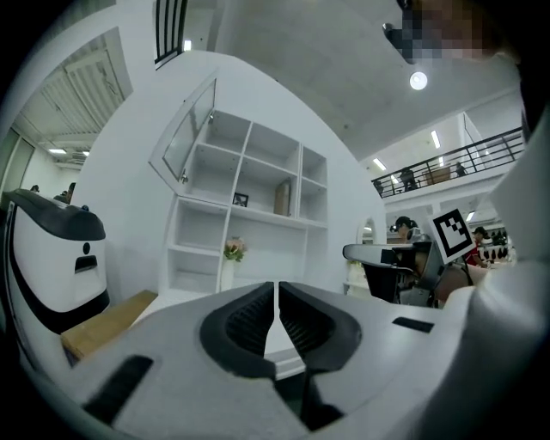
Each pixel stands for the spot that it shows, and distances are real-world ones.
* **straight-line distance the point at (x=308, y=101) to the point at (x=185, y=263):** 5.67 metres
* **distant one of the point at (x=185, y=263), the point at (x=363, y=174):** the point at (x=363, y=174)
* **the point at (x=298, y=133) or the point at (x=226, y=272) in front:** the point at (x=226, y=272)
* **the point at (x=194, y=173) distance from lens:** 0.75 metres
